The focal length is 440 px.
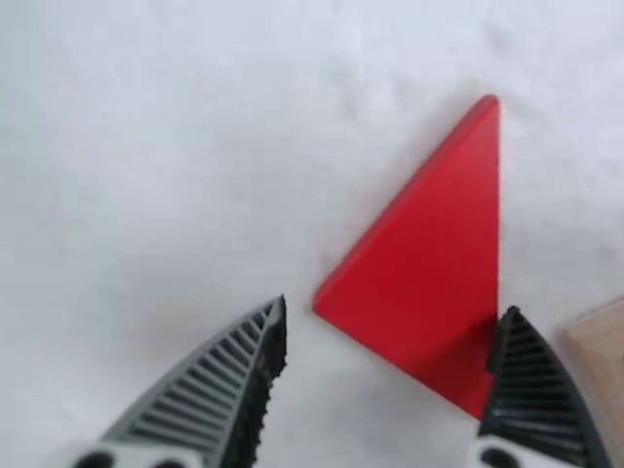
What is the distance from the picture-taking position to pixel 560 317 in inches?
5.03

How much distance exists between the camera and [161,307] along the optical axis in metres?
0.121

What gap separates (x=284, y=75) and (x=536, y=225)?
0.076m

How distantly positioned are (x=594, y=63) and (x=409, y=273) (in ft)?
0.212

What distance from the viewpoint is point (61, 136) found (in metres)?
0.108

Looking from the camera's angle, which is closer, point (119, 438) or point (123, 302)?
point (119, 438)

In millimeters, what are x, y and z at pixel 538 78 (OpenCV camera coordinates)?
(55, -35, 103)

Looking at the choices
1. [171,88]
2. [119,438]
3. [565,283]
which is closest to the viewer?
[119,438]

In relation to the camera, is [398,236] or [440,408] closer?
[398,236]

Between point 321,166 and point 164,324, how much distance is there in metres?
0.062

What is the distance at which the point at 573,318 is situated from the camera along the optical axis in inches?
5.02

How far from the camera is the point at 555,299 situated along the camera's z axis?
0.126 m

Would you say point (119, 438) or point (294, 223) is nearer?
point (119, 438)

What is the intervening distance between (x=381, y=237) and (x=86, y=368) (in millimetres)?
92

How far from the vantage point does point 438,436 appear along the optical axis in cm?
14.1

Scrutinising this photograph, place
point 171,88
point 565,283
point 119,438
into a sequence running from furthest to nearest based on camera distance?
point 565,283 → point 171,88 → point 119,438

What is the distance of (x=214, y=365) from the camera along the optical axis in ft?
0.322

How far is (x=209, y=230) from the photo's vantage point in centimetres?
11.6

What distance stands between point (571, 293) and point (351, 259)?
6.4 cm

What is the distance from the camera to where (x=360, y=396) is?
0.135m

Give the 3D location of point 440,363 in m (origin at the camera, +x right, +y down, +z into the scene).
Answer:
(0.039, 0.038, 0.126)

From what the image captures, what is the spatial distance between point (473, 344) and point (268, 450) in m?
0.074

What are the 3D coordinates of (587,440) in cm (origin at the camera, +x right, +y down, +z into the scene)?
(5.0, 3.7, 7.7)
